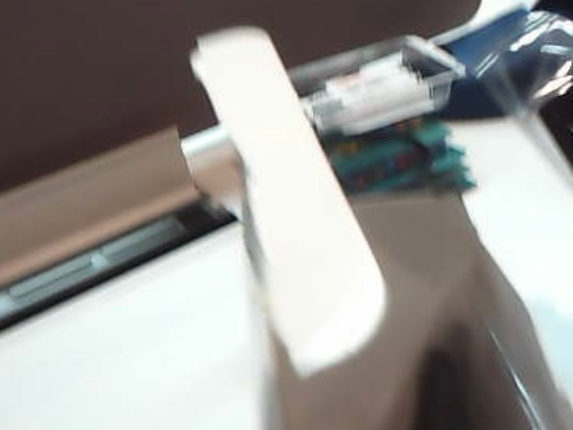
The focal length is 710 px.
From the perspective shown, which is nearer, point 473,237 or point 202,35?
point 473,237

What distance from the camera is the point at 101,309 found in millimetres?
533

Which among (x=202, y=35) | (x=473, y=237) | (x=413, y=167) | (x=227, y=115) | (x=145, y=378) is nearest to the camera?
(x=227, y=115)

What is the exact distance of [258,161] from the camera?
0.155 meters

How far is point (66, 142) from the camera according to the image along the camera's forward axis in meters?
0.626

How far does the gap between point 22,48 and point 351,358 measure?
1.379ft

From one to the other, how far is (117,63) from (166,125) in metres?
0.079

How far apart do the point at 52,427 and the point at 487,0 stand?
79.5 cm

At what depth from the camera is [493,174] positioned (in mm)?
612

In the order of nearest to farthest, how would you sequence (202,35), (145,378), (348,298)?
(348,298) → (145,378) → (202,35)

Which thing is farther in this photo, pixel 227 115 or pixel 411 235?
pixel 411 235

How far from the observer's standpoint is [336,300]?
12.2cm

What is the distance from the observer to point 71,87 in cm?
60.8

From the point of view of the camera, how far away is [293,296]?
0.410ft

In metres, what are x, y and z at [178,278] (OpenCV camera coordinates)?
(-0.083, 0.049, 0.552)

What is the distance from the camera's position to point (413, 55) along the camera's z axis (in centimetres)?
63.7

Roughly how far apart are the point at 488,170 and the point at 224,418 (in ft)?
1.058

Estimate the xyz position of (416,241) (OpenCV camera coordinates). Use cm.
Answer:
(4.7, 1.0, 25.9)

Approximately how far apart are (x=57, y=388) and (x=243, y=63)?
1.152ft

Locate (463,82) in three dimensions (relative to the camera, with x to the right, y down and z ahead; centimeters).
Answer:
(16.8, -12.6, 68.0)

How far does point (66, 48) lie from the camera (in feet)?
1.941

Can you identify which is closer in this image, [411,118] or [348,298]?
[348,298]

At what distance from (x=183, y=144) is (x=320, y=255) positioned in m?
0.582
